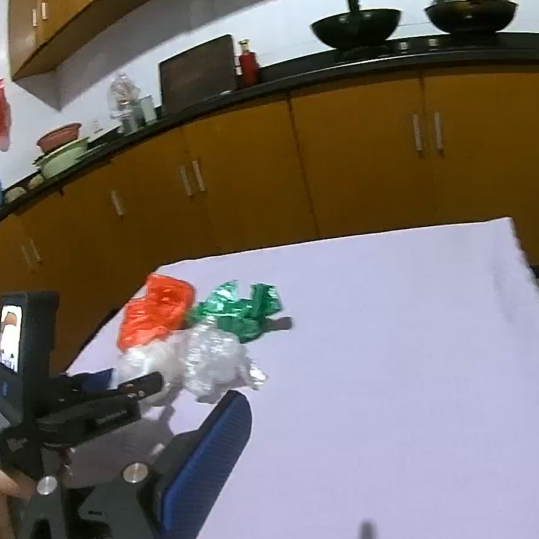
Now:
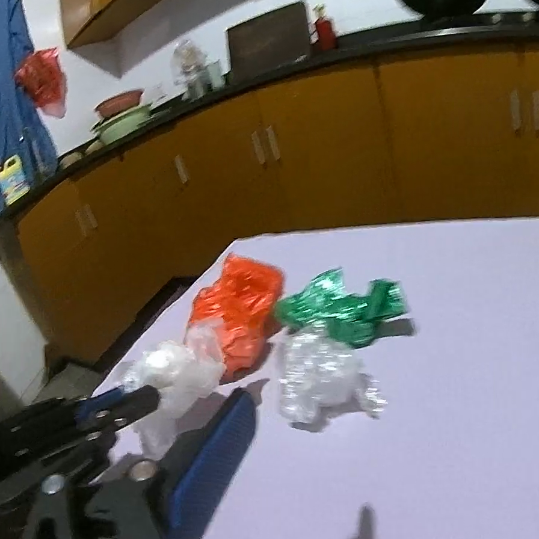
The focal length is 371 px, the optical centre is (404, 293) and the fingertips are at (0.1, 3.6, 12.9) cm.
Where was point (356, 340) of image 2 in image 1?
[245, 334]
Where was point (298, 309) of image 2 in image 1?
[203, 313]
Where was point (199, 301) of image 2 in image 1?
[128, 309]
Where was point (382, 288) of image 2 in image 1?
[261, 290]
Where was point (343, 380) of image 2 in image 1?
[228, 359]
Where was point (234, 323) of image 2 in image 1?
[155, 324]
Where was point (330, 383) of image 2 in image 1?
[218, 361]
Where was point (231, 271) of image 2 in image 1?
[153, 285]
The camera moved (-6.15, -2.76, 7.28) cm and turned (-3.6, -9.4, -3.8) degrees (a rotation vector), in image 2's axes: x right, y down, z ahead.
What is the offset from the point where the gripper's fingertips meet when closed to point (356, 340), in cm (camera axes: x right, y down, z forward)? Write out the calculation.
Same point in image 1: (245, 334)
Lens distortion: too large to triangulate
Depth by eye ~ 29.4 cm
Right of the camera = (x - centre x) * depth / focal length = (356 - 404) * 29.4 / 371 = -3.8 cm
Down from the camera = (y - centre y) * depth / focal length = (340 - 293) * 29.4 / 371 = 3.7 cm
Offset = (right, down, depth) - fingertips = (-3.8, 3.7, 29.4) - (0.1, 3.6, 12.9) = (-3.9, 0.1, 16.5) cm
Between the fingers? no
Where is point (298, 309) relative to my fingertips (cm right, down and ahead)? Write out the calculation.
Same point in image 1: (203, 313)
Lens distortion: large, but it mostly cancels out here
With the camera's turn undone = (203, 313) rotated by (3.6, 9.4, 3.8) degrees = (276, 279)
Shift in y = 279 - 309 = -30 px
Pixels from centre = 279 - 293 = -14 px
Depth = (focal length * move down - pixels from centre * move ahead) / shift = (371 * (-2.76) - (-14) * 7.28) / (-30) = (-1023.96 - (-101.92)) / (-30) = -922.04 / (-30) = 30.7 cm
Right of the camera ~ -9.0 cm
Down from the camera ~ 1.4 cm
Offset = (right, down, depth) - fingertips = (-9.0, 1.4, 30.7) - (0.1, 3.6, 12.9) = (-9.1, -2.2, 17.8) cm
Between the fingers? no
